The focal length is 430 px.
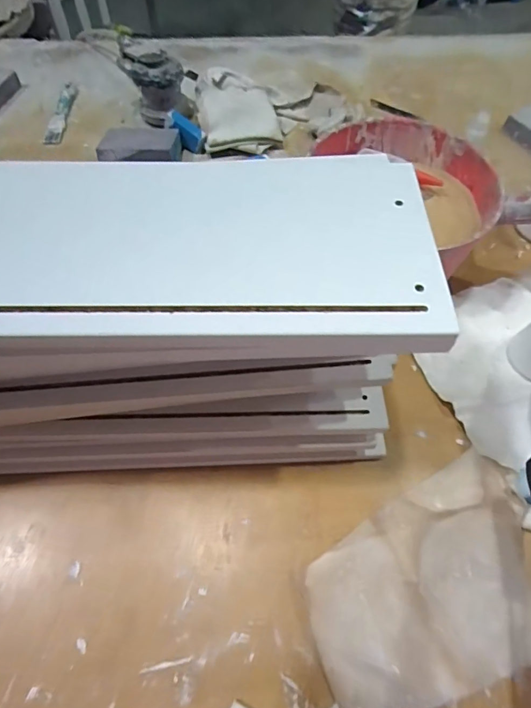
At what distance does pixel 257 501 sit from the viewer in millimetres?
379

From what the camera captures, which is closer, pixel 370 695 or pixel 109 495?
pixel 370 695

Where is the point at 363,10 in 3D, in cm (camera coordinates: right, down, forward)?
(34.8, -122.5, 154.5)

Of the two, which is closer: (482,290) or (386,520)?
(386,520)

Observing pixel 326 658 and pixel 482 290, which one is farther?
pixel 482 290

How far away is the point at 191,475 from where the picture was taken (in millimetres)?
394

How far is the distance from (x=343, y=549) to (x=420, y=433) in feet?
0.45

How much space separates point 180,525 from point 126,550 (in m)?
0.05

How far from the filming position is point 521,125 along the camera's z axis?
639 millimetres

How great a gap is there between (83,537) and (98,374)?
16.3 centimetres

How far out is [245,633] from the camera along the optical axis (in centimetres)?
32.8

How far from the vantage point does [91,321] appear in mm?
217

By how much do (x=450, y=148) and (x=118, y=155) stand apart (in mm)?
414

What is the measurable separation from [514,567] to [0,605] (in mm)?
412

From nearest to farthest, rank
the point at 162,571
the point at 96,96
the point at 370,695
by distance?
the point at 370,695 < the point at 162,571 < the point at 96,96

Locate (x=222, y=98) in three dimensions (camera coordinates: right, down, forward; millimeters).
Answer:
(-63, -374, 629)

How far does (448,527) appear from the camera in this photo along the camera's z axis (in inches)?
14.12

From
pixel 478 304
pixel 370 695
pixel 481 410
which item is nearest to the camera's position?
pixel 370 695

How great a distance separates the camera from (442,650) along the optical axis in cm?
31.9

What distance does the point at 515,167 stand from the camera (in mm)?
601

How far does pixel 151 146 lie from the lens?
22.32 inches

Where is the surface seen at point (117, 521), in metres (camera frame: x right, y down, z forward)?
(-0.130, 0.147, 0.369)

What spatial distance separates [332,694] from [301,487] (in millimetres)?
151
